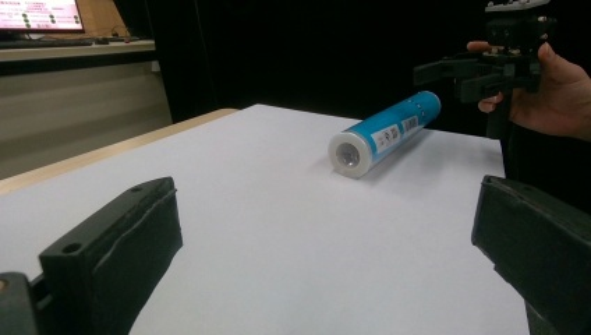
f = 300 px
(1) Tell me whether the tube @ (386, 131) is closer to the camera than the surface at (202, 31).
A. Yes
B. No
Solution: A
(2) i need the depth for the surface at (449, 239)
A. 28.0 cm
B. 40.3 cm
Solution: A
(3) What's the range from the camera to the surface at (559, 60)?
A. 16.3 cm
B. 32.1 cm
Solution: B
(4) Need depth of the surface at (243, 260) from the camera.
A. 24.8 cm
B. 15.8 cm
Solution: A
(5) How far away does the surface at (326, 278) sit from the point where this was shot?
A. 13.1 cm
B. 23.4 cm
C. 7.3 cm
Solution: B
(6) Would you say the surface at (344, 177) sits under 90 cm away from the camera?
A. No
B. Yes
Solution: B
